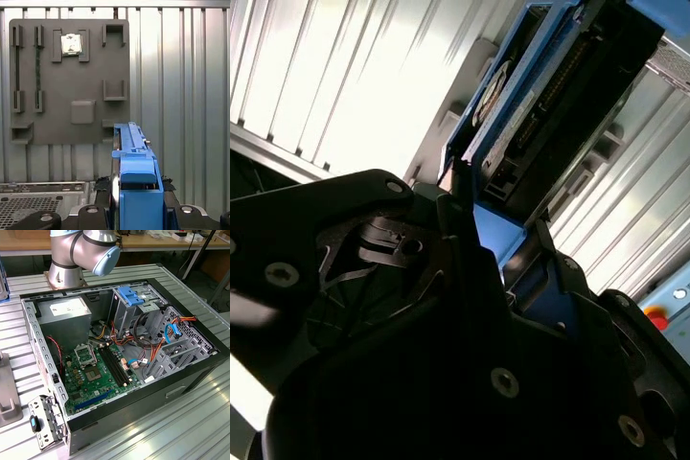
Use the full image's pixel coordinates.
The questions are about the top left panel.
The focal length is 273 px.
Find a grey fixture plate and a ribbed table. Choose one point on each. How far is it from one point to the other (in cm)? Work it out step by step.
Grey fixture plate: pixel (70, 82), depth ~ 46.8 cm
Ribbed table: pixel (228, 94), depth ~ 49.4 cm
Difference in the image plane ~ 28.4 cm
Depth difference = 49.4 - 46.8 = 2.6 cm
Straight-line distance = sqrt(difference in the image plane**2 + depth difference**2) = sqrt(28.4**2 + 2.6**2) = 28.5 cm
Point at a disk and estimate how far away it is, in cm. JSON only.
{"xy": [135, 162], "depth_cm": 13.8}
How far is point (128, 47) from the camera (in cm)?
47.6
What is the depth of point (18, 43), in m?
0.44
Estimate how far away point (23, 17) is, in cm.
46.7
